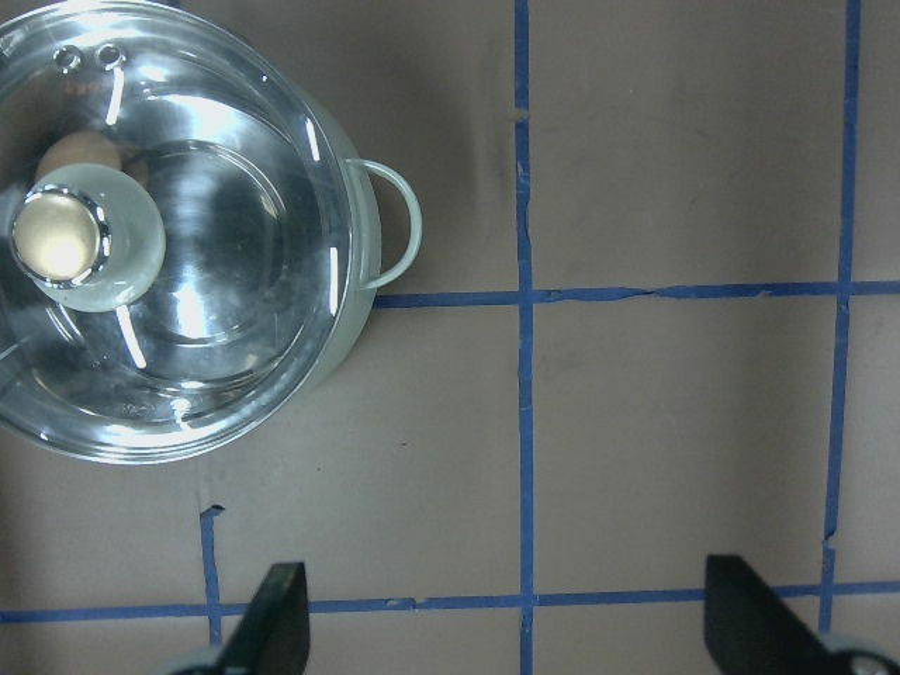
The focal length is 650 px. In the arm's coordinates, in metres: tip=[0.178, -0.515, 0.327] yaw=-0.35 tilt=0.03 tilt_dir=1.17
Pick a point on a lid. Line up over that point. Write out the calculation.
Lid: at (176, 207)
Going straight down, the gripper lands at: (470, 389)
Gap right in the picture ~ -0.187 m
Gap up in the picture ~ 0.130 m
Picture right, in the arm's axes = (cos(yaw), sin(yaw)) = (cos(-0.35), sin(-0.35)) = (0.939, -0.343)
Picture up, in the arm's axes = (-sin(yaw), cos(yaw)) = (0.343, 0.939)
Move = gap right * picture right + gap up * picture up = -0.187 * (0.939, -0.343) + 0.130 * (0.343, 0.939) = (-0.131, 0.186) m
Target = tip + move = (0.178, -0.515) + (-0.131, 0.186) = (0.047, -0.329) m
Distance to move = sqrt((-0.131)**2 + 0.186**2) = 0.228 m
Lined up already (within 0.02 m)? 0.228 >= 0.02, so no
